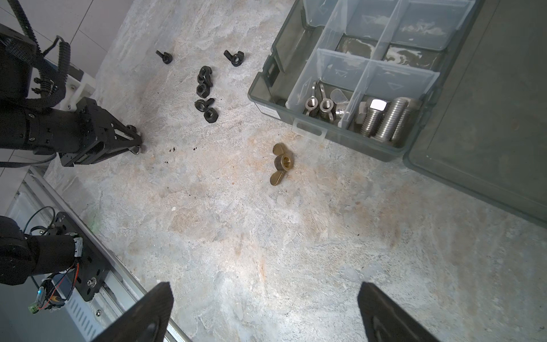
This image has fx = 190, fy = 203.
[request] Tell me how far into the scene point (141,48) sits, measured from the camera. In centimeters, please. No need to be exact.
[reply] About 45 centimeters from the camera.
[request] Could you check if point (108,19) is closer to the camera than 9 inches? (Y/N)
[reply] N
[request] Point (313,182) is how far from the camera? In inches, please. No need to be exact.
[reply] 10 inches from the camera.
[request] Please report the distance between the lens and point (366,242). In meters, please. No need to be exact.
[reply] It's roughly 0.22 meters from the lens.
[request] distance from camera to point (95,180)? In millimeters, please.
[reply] Point (95,180) sits about 416 millimeters away.
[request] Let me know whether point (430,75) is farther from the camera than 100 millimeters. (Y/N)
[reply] Y
